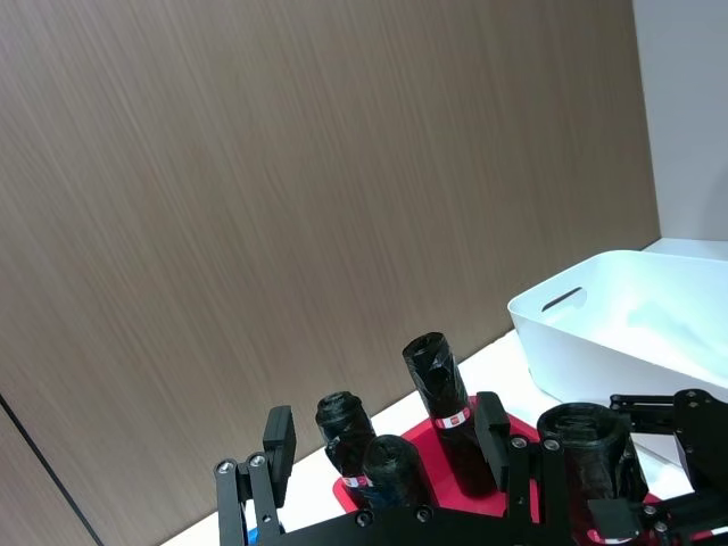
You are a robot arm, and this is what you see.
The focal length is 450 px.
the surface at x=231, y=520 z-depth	14 centimeters
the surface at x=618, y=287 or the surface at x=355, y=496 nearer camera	The surface at x=355, y=496
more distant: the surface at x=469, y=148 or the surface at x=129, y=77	The surface at x=469, y=148
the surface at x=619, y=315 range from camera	61 centimeters
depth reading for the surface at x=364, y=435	37 centimeters
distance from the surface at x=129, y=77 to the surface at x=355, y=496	45 centimeters
